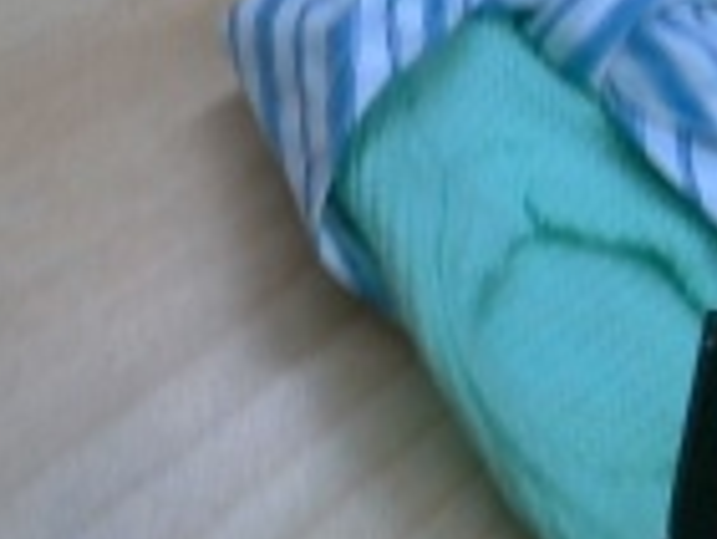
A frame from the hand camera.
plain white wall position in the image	Not in frame
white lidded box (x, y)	Not in this picture
depth to the point at 73,475 (cm)	15
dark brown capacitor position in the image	Dark brown capacitor not visible
